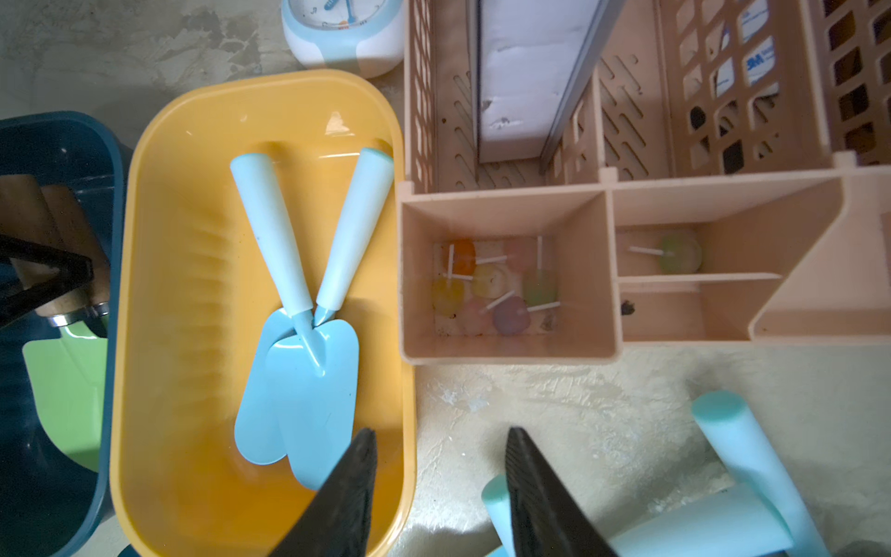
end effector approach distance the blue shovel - 86 millimetres
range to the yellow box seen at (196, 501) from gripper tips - 184 millimetres
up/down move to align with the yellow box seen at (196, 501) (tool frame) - 105 millimetres down
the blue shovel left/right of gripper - Left
